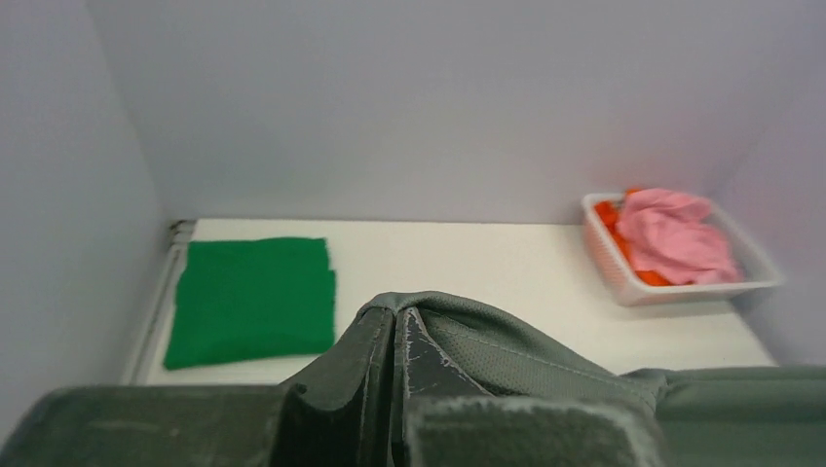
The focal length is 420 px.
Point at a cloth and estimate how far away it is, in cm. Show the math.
Pixel: (256, 286)
Opposite edges: (176, 305), (334, 299)
Apparent span = √((334 - 176)² + (305 - 299)²) = 158 px
Physical span ≈ 24.8 cm
Distance = focal length × physical span / apparent span = 420 × 24.8 / 158 = 65.9 cm
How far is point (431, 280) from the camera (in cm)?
80.1
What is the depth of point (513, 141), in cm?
80.3
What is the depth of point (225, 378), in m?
0.616
